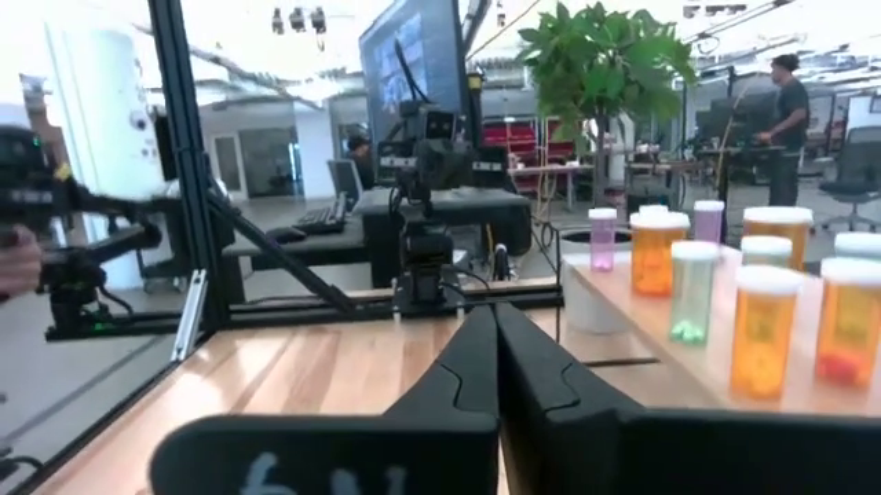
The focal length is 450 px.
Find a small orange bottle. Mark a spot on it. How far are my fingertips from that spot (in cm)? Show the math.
Where the fingertips would meet: at (488, 325), depth: about 10.9 cm
Small orange bottle: at (768, 283), depth: about 23.1 cm
Ahead = object depth - fingertip depth = 23.1 - 10.9 = 12.2 cm
Right of the fingertips: about 16.0 cm
Down from the fingertips: about -0.1 cm
Total distance = sqrt(ahead^2 + right^2 + down^2) = sqrt(12.2^2 + 16.0^2 + (-0.1)^2) = 20.1 cm
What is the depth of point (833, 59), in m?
3.943
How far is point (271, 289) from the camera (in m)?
0.858
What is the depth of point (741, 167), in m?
4.097
